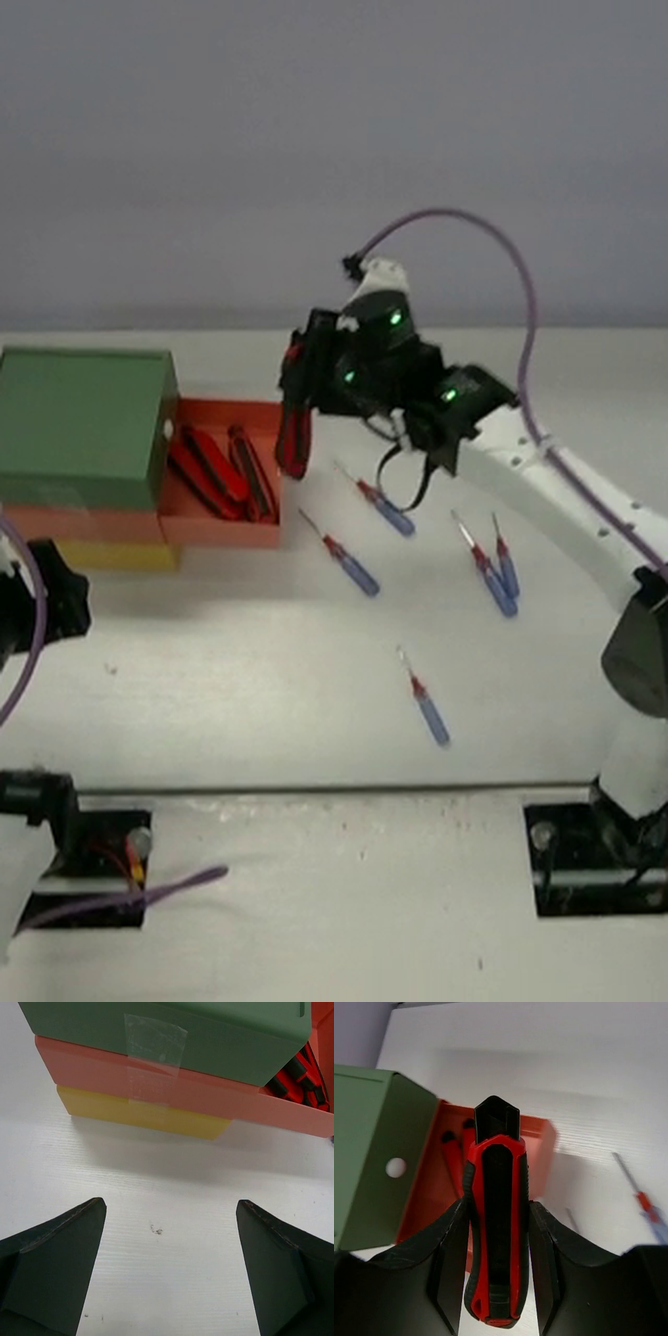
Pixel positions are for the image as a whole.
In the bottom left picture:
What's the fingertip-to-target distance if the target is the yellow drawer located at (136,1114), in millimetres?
203 millimetres
